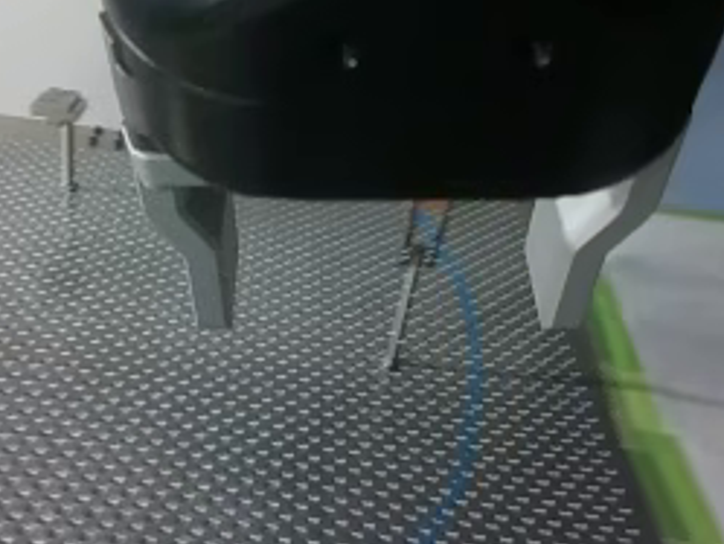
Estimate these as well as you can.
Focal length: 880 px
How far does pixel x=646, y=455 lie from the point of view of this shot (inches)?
29.3
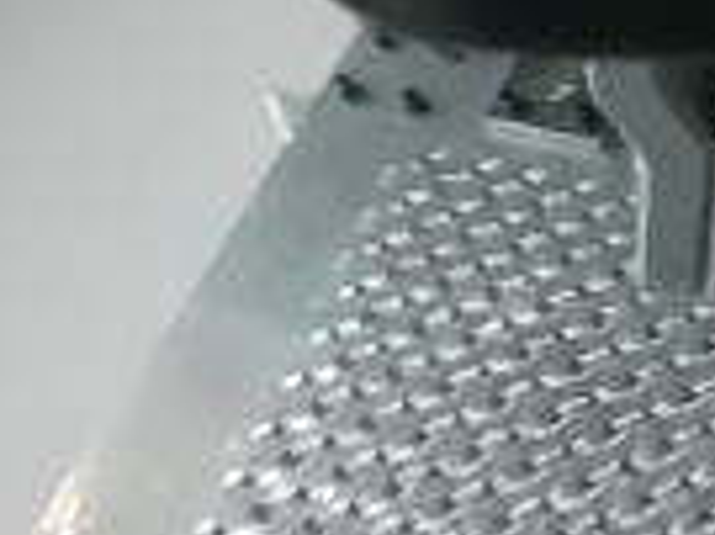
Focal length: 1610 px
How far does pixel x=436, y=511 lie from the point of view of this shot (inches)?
20.2
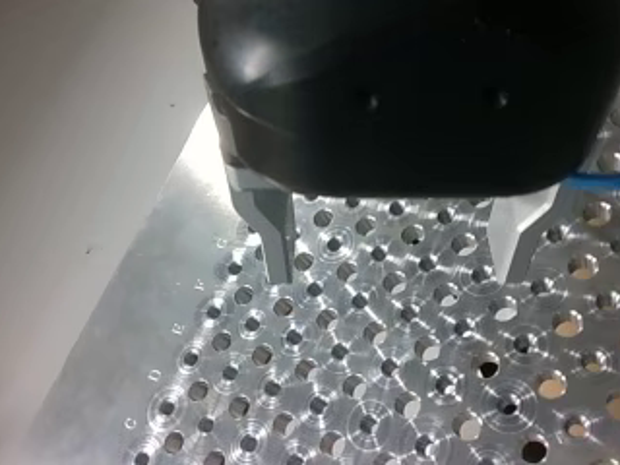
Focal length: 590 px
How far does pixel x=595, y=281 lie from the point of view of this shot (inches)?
7.2
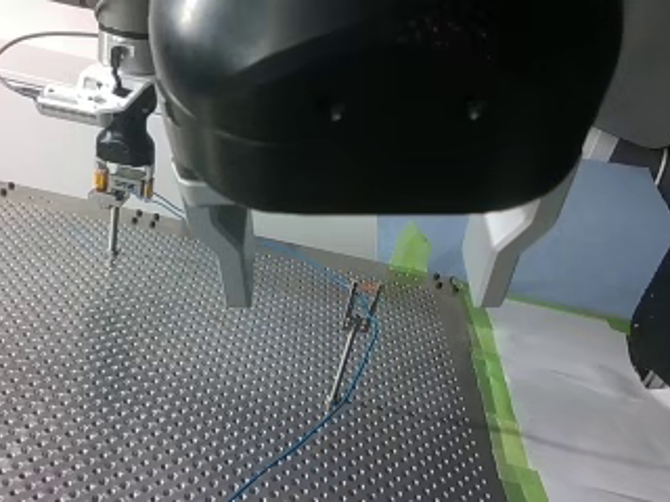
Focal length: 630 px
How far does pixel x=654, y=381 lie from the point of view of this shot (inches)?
40.6
